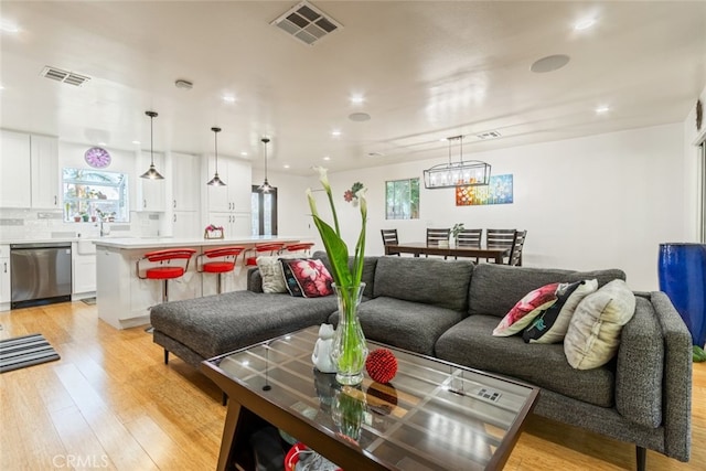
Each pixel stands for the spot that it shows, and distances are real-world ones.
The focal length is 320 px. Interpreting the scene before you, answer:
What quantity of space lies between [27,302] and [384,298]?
517cm

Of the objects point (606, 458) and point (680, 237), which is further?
point (680, 237)

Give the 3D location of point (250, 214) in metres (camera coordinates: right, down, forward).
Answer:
(-2.22, -0.46, 7.05)

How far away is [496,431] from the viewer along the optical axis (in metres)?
1.07

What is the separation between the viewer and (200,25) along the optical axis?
2230 mm

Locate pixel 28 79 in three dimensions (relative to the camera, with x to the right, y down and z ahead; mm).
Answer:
(-3071, -1470, 3059)

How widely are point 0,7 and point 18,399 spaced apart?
8.33 ft

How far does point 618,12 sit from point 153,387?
406 cm

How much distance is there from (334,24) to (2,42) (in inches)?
97.9

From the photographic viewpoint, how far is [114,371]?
2.60 meters

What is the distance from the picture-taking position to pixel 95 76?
2.98 metres

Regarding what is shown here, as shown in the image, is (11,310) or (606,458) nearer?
(606,458)

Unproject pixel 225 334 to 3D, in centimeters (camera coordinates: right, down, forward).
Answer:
(-83, 65, 211)

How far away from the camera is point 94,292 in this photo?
521 centimetres

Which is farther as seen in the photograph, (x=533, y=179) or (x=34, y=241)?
(x=533, y=179)

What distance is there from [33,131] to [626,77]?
7412 millimetres

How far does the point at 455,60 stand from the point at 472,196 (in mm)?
4021

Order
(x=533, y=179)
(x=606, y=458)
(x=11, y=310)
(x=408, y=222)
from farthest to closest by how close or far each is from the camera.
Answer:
(x=408, y=222) > (x=533, y=179) > (x=11, y=310) > (x=606, y=458)

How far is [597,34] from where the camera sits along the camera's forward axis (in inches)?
92.1

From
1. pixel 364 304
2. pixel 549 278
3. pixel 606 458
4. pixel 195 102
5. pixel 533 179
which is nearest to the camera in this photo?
pixel 606 458

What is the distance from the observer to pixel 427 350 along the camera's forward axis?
2.15 metres

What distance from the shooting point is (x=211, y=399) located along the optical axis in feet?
7.22

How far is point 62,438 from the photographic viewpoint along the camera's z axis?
1.80m
